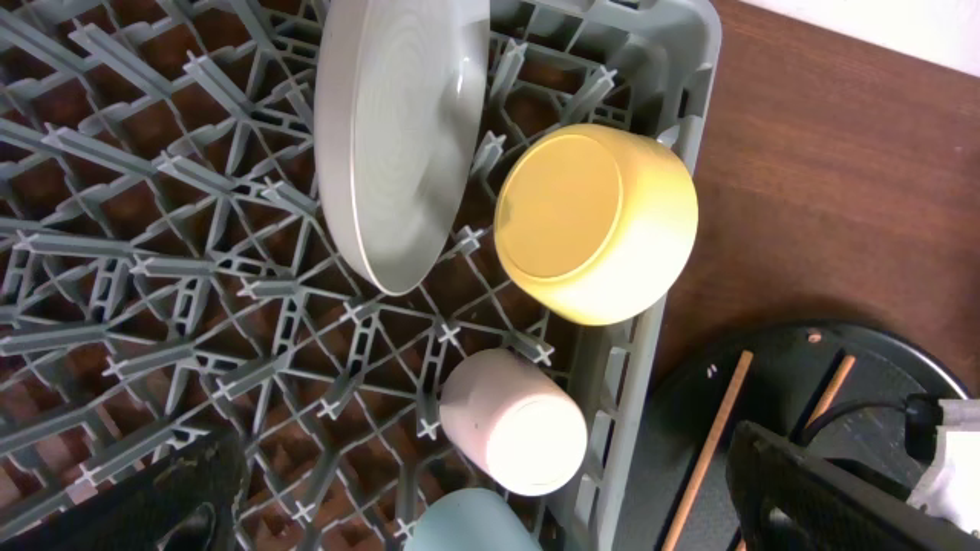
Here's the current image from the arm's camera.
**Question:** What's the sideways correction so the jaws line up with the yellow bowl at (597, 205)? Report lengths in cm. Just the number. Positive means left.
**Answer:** -5.4

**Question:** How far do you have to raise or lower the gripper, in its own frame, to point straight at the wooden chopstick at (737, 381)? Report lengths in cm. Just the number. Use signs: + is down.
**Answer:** 17.0

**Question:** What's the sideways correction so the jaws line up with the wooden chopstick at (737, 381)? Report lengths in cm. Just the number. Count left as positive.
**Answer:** -19.1

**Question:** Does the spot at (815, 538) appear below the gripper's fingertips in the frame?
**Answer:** yes

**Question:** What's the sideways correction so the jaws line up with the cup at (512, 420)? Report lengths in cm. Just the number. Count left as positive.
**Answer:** -1.1

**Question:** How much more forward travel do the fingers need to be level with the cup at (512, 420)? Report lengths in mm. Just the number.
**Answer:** 126

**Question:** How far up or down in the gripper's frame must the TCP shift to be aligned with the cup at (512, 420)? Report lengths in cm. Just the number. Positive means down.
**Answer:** 10.6

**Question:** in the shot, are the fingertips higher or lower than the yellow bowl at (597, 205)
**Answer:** lower

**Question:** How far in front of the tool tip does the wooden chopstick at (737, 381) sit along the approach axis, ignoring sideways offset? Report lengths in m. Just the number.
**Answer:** 0.238

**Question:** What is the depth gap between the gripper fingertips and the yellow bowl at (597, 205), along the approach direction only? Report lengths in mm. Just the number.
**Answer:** 171

